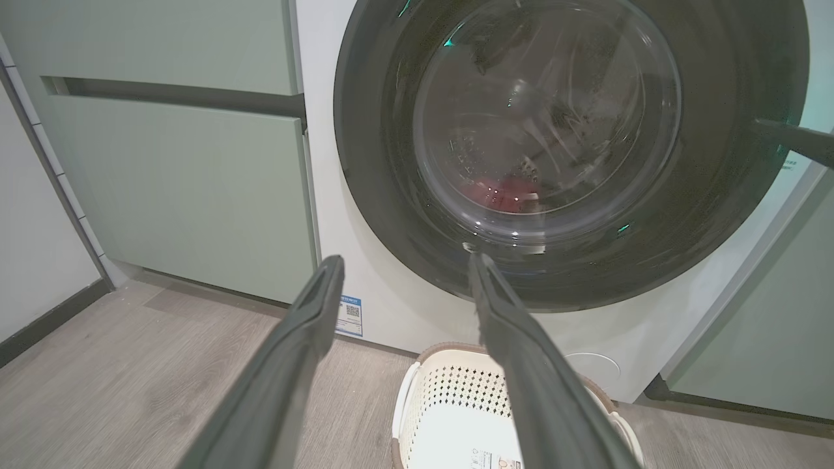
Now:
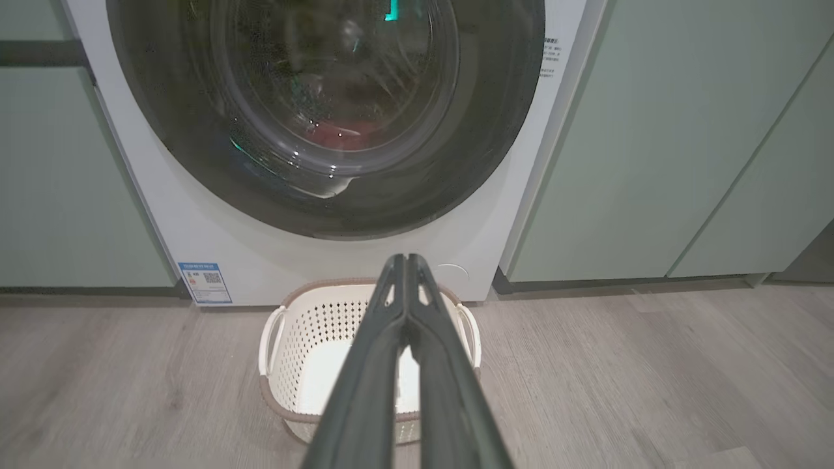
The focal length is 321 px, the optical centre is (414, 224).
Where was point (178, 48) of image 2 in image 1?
[384, 111]
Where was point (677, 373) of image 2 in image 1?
out of view
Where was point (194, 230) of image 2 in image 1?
[350, 267]
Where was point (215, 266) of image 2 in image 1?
[358, 301]
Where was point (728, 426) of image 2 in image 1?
out of view
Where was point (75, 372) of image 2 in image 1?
[224, 367]
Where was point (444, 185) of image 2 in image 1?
[623, 274]
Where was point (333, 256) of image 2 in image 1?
[471, 318]
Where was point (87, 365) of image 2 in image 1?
[235, 363]
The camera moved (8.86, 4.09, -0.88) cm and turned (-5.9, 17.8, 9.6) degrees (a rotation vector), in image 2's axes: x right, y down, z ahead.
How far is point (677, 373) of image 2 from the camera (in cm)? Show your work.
In image 1: out of view, so can't triangulate
Depth by eye ~ 62.9 cm
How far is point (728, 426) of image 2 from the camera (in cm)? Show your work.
In image 1: out of view, so can't triangulate
Depth by eye ~ 54.4 cm
